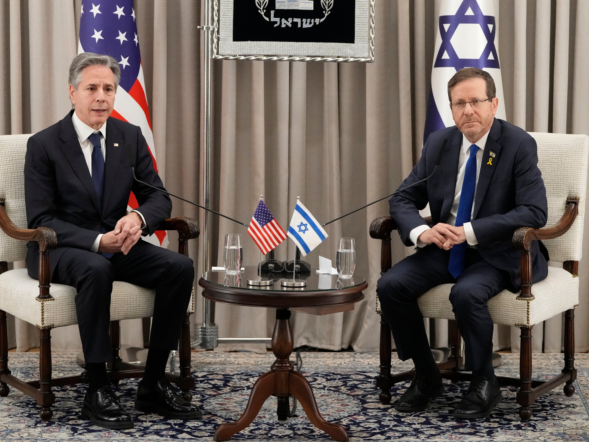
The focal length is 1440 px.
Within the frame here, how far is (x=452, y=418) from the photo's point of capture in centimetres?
566

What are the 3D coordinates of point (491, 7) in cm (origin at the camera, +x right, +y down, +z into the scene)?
(97, -105, 706)

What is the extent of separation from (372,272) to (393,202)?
1616 mm

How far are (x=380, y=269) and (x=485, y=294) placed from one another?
2.48m

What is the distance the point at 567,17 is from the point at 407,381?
228 cm

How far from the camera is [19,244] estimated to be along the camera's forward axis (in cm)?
624

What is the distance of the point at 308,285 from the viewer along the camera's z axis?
16.6 ft

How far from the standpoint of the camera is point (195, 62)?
310 inches

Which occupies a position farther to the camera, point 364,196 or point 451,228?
point 364,196

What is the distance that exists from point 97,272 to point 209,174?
2.08 meters

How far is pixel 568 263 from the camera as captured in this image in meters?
6.43

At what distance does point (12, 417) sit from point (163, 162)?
2298 millimetres

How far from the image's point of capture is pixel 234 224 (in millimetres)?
8000

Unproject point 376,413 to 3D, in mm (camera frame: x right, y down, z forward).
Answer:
(333, 780, 5832)

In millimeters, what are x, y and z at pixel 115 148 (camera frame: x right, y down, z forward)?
(-769, -309, 6160)

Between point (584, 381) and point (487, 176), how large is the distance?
1.35m

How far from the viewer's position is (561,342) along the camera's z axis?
799 centimetres

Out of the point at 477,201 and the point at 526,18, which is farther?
the point at 526,18

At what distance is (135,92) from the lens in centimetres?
713

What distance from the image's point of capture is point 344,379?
6.80 m

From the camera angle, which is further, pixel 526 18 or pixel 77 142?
pixel 526 18
